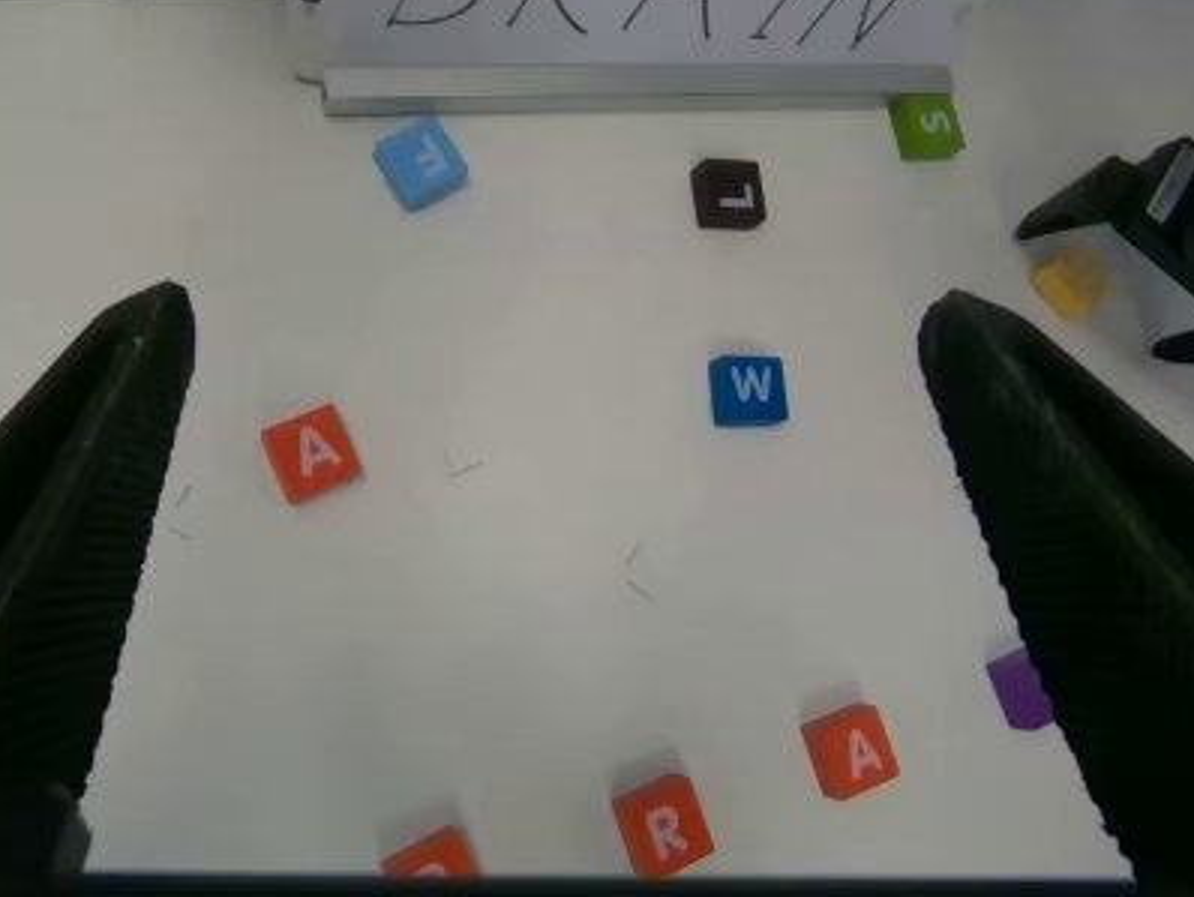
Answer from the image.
(1) Which side of the green block near x=928, y=133, left or right from the camera's view, can a gripper come in from sideways with no risk of bumping the light blue block near x=421, y=163?
a) left
b) right
Solution: b) right
(2) Does the left side of the frame lie nearer to the green block near x=928, y=133 than the right side does?
a) no
b) yes
Solution: a) no
